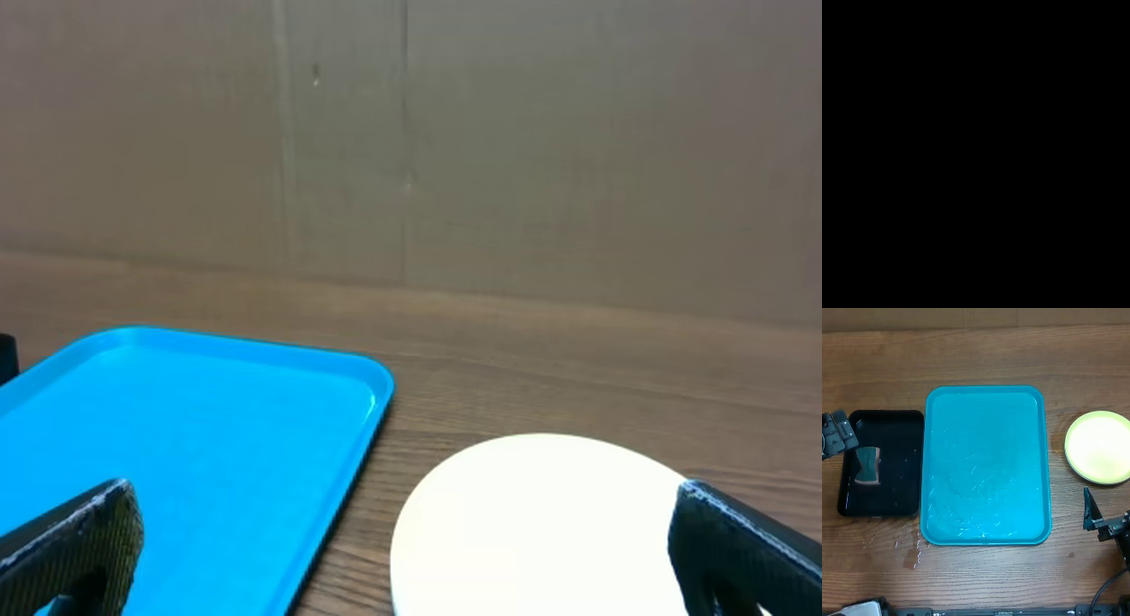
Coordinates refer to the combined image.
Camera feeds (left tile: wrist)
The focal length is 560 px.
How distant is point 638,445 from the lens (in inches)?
15.53

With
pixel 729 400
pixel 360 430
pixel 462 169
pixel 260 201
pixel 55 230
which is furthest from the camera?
pixel 55 230

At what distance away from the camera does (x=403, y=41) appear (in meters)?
0.552

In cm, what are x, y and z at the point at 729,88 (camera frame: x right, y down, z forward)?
(28.9, -19.9, 50.1)

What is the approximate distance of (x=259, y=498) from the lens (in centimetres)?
34.4

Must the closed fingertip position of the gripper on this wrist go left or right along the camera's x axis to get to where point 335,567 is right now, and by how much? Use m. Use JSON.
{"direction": "left", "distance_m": 0.040}

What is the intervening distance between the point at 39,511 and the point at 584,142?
1.762 ft

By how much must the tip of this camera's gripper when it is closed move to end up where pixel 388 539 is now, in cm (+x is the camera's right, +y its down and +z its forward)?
(-1.2, 9.9, 22.4)

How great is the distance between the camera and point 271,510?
13.19 inches

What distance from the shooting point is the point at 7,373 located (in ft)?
1.411

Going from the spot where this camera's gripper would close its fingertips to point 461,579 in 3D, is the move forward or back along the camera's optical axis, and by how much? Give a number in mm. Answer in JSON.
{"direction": "forward", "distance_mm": 194}

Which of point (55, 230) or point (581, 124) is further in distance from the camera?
point (55, 230)

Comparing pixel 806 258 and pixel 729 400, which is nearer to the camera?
pixel 729 400

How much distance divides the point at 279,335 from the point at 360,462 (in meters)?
0.228

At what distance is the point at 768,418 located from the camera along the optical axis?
42.1 cm

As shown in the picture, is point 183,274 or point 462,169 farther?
point 183,274

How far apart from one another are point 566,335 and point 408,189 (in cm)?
22.9

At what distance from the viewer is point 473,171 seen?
58.6cm

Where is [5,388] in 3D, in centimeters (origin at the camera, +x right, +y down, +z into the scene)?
(-31.2, 6.1, 42.0)

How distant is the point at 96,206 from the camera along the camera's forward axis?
0.723 m

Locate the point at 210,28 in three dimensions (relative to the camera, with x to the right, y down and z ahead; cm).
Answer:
(-21.8, -30.3, 59.3)

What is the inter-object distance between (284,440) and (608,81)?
0.433 m

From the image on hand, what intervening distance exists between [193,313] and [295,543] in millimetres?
349

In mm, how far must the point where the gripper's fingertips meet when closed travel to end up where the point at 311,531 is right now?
251

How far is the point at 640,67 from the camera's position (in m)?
0.512

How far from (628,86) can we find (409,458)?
39.8 cm

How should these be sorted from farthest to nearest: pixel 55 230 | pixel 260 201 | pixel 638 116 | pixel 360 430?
pixel 55 230
pixel 260 201
pixel 638 116
pixel 360 430
